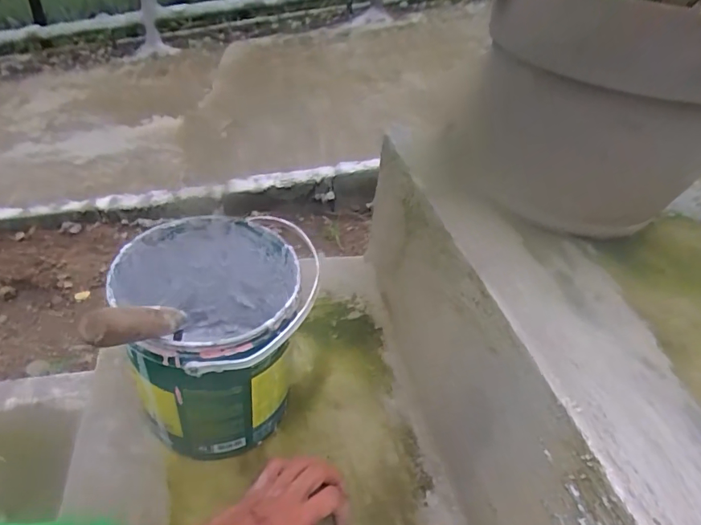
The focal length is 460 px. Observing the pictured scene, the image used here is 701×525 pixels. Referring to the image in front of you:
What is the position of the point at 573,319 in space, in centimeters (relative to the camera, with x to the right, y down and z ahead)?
(18.7, 4.8, 38.6)

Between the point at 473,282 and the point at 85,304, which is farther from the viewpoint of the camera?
the point at 85,304

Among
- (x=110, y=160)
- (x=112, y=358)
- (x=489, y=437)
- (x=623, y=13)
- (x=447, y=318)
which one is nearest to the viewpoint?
(x=623, y=13)

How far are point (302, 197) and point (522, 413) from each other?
4.949 ft

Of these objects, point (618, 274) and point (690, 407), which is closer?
point (690, 407)

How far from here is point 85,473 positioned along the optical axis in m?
0.485

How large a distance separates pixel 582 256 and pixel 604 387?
15.8cm

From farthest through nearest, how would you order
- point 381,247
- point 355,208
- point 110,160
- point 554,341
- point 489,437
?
point 110,160 → point 355,208 → point 381,247 → point 489,437 → point 554,341

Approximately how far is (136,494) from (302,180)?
140.4cm

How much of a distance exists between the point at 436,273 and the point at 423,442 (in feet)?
0.655

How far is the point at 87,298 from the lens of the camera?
1.449m

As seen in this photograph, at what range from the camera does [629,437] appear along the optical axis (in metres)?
0.302

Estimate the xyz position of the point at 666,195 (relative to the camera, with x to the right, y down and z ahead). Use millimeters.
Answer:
(290, -62, 424)

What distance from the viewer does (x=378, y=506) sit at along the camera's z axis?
0.487 m

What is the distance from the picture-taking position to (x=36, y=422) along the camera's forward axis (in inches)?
28.87

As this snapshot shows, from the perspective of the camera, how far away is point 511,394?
0.370 metres

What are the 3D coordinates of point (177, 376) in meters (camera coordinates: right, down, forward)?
(-0.146, 0.097, 0.389)

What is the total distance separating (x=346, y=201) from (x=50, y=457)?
127.4cm

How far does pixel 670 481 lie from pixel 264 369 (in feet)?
1.025

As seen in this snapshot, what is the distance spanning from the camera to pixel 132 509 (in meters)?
0.462

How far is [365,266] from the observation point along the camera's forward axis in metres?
0.731

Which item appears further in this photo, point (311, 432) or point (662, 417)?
point (311, 432)

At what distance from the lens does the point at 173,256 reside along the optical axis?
494 mm
